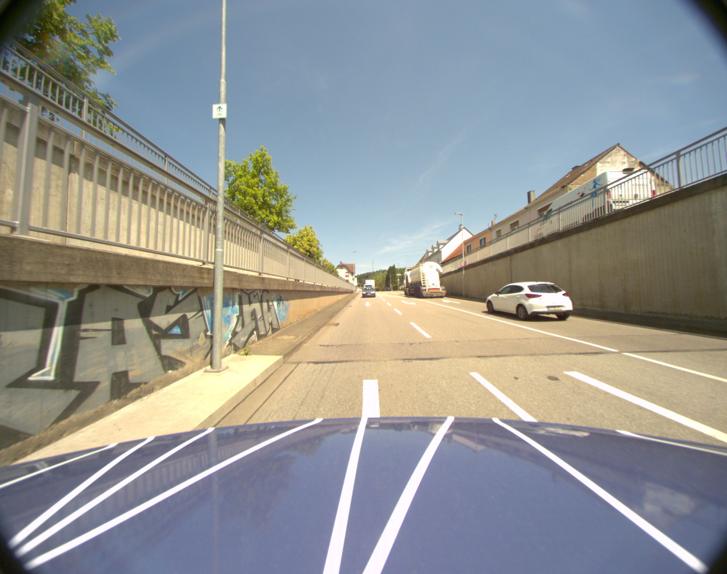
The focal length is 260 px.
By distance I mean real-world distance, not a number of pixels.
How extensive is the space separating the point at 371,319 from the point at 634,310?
10.2 metres

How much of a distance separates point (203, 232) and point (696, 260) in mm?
12998

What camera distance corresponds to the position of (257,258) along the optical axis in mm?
6777

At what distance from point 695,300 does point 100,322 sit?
44.4 ft

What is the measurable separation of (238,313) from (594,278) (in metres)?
13.7

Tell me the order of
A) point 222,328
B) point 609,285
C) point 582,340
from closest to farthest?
1. point 222,328
2. point 582,340
3. point 609,285

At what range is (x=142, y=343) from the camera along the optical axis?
323 centimetres

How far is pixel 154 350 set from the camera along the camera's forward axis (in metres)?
3.43

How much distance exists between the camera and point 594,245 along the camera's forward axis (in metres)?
11.0

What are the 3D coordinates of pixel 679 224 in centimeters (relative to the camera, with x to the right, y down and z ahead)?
(978, -203, 793)

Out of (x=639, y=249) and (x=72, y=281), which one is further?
(x=639, y=249)

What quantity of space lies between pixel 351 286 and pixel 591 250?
35978 mm

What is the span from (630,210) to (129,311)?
16495 millimetres

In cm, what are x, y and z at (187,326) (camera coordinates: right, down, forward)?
(-281, 58, 404)

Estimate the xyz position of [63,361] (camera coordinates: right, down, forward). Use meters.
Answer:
(-2.82, 0.67, 2.38)

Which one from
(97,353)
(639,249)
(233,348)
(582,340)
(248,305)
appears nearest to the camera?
(97,353)

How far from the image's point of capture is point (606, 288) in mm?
10414

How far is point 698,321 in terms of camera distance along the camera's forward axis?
24.6ft

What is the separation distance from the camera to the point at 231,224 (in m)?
5.50

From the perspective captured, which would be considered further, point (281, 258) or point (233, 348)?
point (281, 258)

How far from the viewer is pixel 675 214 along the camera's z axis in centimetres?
805

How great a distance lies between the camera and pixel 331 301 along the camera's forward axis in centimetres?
2006

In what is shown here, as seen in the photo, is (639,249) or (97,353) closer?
(97,353)
